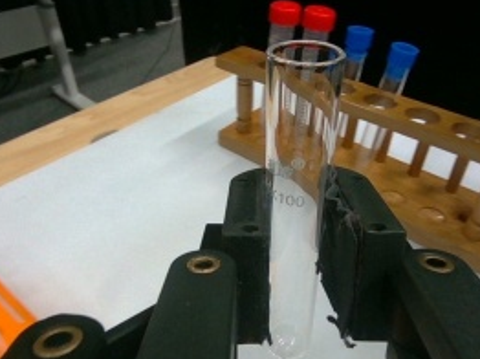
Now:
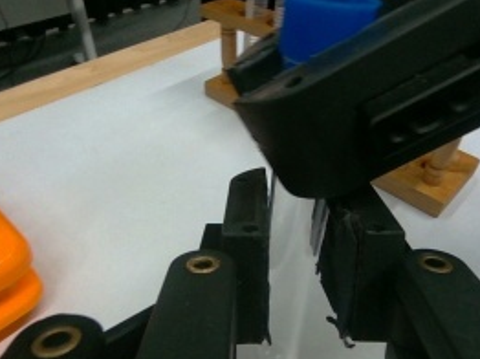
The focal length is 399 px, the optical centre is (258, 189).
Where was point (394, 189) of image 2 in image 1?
[434, 245]
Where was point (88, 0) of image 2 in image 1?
[67, 33]
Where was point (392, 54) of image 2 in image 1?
moved
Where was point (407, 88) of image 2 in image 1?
moved
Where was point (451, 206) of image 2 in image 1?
out of view
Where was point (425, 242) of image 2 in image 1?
hidden
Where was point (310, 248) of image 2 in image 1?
moved
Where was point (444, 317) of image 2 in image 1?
on the gripper
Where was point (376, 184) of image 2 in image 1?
[414, 239]
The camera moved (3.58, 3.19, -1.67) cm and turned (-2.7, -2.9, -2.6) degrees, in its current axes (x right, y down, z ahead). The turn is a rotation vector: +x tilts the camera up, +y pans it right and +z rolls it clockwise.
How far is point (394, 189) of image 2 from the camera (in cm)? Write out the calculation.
In image 1: (434, 245)
Lens distortion: small
Without the rotation = (434, 245) rotated by (2.7, 2.9, 2.6) degrees = (455, 236)
Disparity in x = 455 - 394 = 61 px
Pixels from centre = 455 - 258 = 197 px
Depth = (focal length * move right - pixels from centre * move ahead) / disparity = (399 * 3.58 - 197 * (-1.67)) / 61 = (1428.42 - (-328.99)) / 61 = 1757.41 / 61 = 28.8 cm
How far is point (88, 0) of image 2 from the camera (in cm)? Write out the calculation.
In image 1: (67, 33)
Lens distortion: small
Without the rotation = (67, 33) rotated by (2.7, 2.9, 2.6) degrees = (95, 7)
Disparity in x = 95 - 88 = 7 px, too small to triangulate
Depth by eye ≈ 203.4 cm
